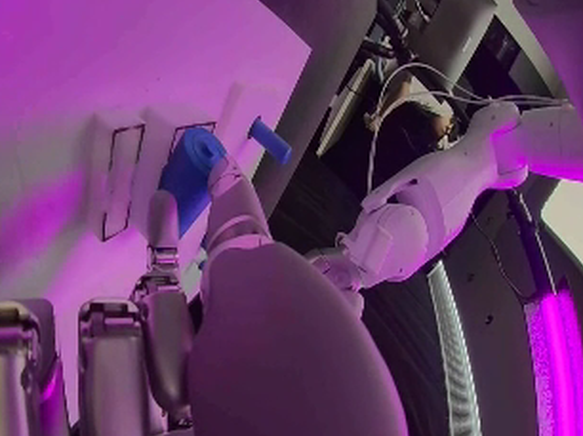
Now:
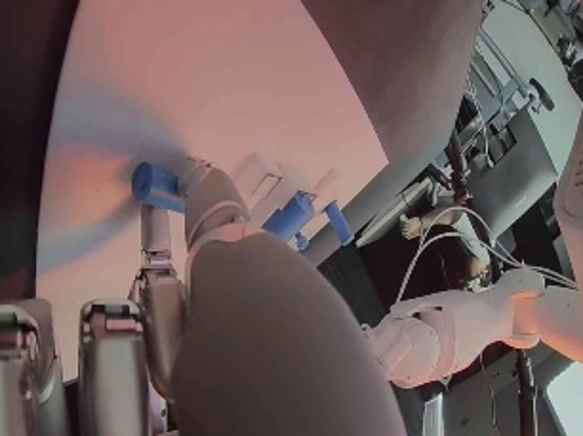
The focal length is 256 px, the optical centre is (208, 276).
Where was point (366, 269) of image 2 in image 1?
[334, 173]
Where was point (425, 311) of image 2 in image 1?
[400, 190]
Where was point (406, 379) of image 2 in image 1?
[399, 273]
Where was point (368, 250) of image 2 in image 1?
[331, 154]
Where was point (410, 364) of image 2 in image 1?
[398, 256]
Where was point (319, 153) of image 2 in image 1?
[201, 72]
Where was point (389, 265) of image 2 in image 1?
[355, 160]
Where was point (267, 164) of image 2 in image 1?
[116, 122]
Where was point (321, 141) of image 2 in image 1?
[195, 56]
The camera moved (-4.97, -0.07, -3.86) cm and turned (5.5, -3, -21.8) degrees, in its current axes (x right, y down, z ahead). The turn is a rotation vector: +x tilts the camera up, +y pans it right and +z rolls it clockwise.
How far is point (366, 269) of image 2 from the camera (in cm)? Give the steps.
In image 1: (334, 173)
Lens distortion: too large to triangulate
Estimated depth ≈ 215.4 cm
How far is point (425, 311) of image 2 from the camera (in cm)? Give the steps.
In image 1: (400, 190)
Lens distortion: too large to triangulate
Estimated depth ≈ 31.5 cm
